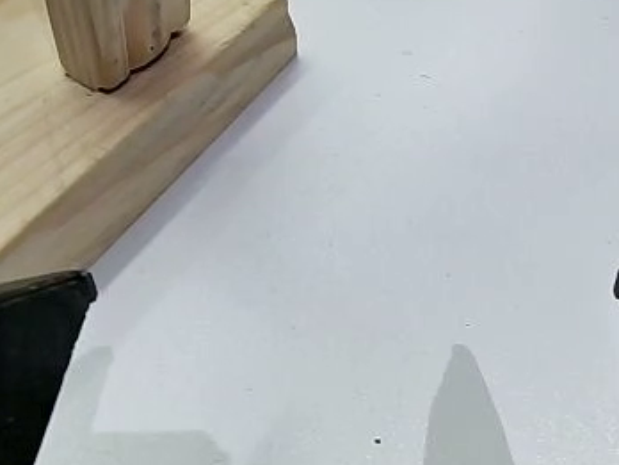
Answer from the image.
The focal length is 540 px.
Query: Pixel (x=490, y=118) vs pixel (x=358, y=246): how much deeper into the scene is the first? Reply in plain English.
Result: 2.4cm farther.
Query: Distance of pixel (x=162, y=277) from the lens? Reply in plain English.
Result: Roughly 15.8cm.
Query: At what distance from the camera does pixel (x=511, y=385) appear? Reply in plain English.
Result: Approximately 13.4cm.
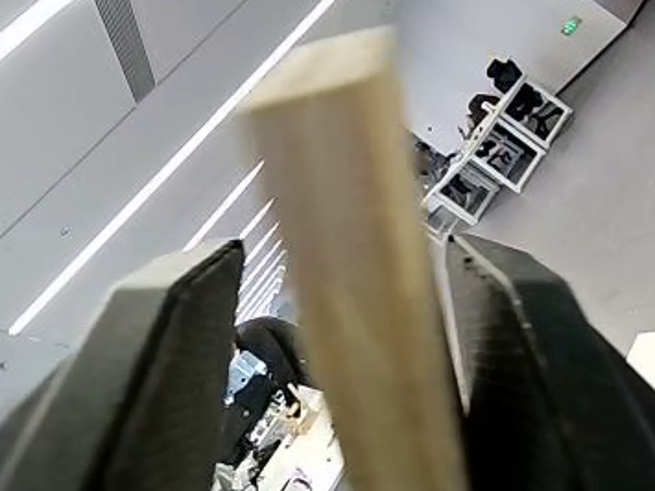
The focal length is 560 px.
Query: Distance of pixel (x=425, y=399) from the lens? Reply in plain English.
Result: Roughly 7.9cm.
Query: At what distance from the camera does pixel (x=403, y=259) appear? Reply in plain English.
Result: Approximately 7.5cm.
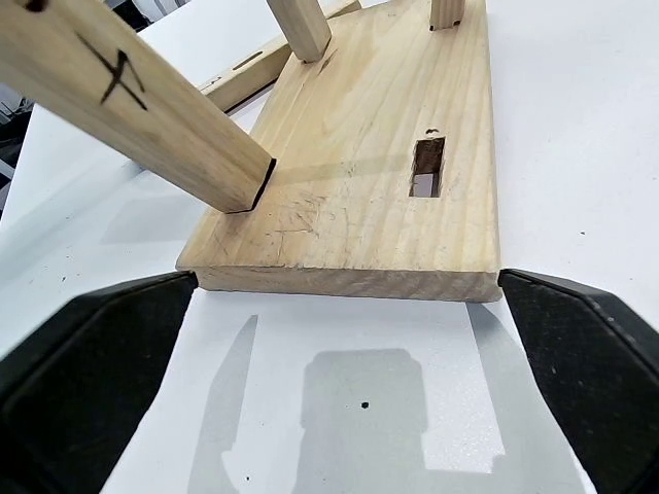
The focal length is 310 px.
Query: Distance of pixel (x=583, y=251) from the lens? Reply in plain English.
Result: Roughly 11.5cm.
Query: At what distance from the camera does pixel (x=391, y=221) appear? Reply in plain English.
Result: Approximately 10.7cm.
